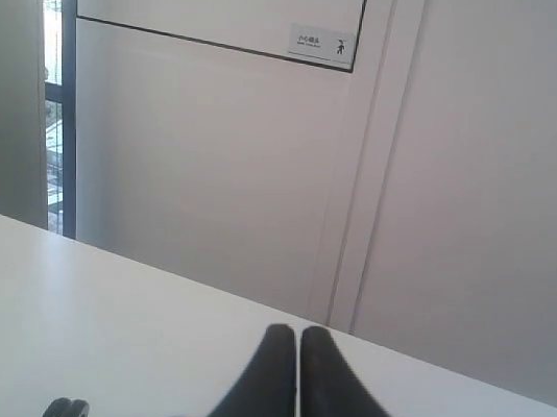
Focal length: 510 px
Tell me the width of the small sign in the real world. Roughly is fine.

Roughly 7 cm.

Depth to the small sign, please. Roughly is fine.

Roughly 119 cm from the viewpoint.

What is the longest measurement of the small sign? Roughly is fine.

My estimate is 16 cm.

